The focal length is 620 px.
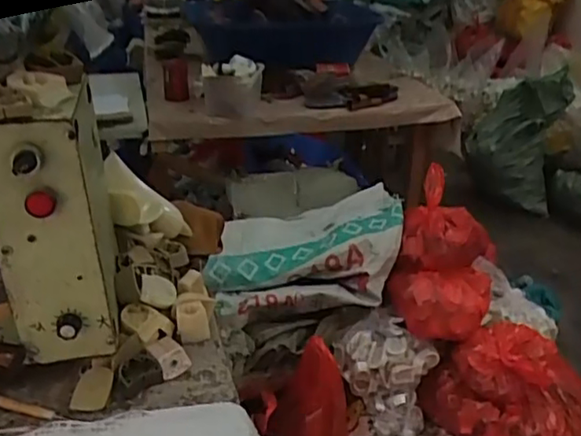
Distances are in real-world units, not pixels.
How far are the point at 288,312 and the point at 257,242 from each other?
16.7 centimetres

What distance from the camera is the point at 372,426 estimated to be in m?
1.27

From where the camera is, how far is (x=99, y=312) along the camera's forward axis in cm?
67.8

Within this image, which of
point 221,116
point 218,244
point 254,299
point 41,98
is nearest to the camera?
point 41,98

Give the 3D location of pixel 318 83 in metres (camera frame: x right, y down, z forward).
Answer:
(0.080, -0.379, 1.753)

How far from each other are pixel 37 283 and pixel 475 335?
941 mm

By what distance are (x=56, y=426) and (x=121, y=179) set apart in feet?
1.12

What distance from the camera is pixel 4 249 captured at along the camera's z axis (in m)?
0.62

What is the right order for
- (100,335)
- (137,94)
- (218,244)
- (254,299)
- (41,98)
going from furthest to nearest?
(137,94) > (254,299) > (218,244) > (100,335) > (41,98)

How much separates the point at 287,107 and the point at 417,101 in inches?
15.70

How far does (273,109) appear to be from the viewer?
63.37 inches

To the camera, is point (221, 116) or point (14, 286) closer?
point (14, 286)

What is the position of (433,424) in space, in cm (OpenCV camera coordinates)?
(30.5, 44.0, 132.7)

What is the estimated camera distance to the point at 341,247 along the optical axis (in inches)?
51.61

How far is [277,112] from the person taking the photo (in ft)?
5.41

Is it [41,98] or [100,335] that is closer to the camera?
[41,98]

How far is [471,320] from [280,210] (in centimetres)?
49.9

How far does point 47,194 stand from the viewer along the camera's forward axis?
0.60 m

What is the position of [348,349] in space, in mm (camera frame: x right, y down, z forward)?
(125, 281, 1329)

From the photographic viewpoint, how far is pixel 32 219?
610mm

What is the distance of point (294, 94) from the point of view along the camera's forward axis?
1.71 m

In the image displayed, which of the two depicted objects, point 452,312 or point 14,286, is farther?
point 452,312

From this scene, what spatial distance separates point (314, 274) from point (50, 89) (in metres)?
0.78
